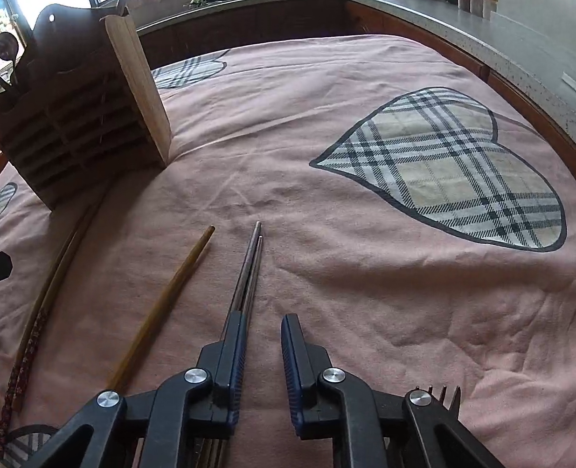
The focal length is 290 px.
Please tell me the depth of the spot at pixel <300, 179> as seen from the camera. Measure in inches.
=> 7.3
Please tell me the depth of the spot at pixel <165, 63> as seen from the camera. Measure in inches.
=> 41.2
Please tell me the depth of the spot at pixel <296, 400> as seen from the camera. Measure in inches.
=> 2.9
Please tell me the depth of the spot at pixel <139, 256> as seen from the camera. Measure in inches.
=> 6.3
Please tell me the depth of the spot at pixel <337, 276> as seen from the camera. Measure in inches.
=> 5.5
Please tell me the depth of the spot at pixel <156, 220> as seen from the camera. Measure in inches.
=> 7.0
